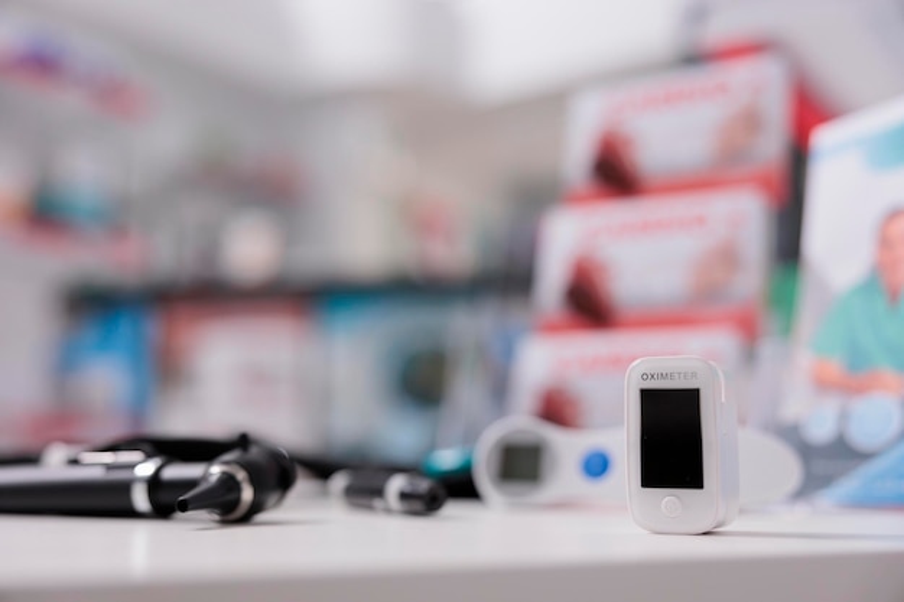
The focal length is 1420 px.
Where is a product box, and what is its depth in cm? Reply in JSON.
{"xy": [604, 367], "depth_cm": 77.2}
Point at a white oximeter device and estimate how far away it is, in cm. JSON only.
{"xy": [680, 446], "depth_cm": 50.1}
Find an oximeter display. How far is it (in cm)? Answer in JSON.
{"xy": [670, 439], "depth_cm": 50.3}
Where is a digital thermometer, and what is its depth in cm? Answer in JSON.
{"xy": [601, 465], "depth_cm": 64.2}
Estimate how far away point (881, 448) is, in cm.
64.1
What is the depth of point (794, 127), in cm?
78.7
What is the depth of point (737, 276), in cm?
75.4
